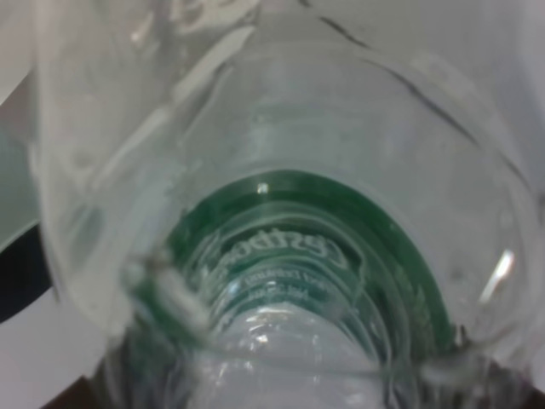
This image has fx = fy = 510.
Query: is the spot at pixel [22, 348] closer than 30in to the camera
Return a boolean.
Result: True
